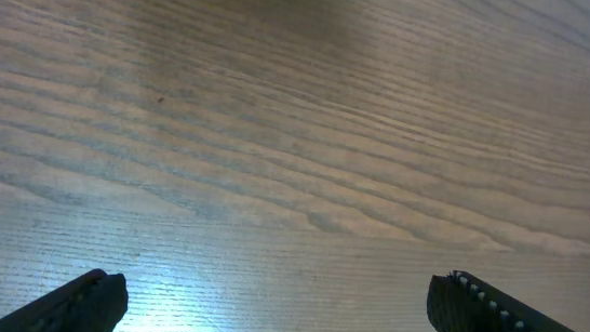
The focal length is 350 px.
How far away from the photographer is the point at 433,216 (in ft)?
0.969

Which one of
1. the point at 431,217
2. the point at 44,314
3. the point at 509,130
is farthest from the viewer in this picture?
the point at 509,130

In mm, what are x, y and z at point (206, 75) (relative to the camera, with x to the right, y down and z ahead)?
(-57, -58, 223)

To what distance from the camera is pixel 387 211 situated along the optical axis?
27.9 centimetres

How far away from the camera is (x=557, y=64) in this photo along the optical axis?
1.072 ft

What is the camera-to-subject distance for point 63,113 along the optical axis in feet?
0.645

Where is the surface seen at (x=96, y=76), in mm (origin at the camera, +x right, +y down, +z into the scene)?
(-117, -53, 201)

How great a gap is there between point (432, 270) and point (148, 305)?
0.739ft

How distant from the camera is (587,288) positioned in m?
0.372

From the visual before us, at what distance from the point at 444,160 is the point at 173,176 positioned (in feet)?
0.701

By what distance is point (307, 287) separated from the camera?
0.858ft

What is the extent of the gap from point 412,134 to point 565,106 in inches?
6.77

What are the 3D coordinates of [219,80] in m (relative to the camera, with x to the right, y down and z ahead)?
(-0.049, -0.055, 0.226)

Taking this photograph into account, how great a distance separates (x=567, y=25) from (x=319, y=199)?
0.929ft

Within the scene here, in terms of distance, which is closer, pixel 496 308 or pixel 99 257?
pixel 496 308

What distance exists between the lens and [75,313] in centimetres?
7.8

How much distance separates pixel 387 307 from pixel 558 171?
0.212 meters

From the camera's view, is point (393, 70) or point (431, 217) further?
point (431, 217)

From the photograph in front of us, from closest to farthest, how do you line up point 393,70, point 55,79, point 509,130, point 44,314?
point 44,314 → point 55,79 → point 393,70 → point 509,130

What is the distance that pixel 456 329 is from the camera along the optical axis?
0.095 metres

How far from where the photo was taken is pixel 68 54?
7.68 inches

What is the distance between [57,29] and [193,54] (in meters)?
0.076
